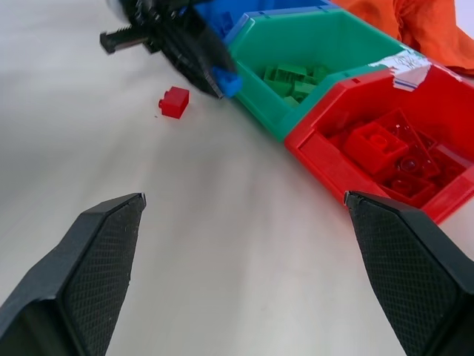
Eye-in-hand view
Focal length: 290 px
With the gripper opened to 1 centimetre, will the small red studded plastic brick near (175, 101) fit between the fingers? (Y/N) N
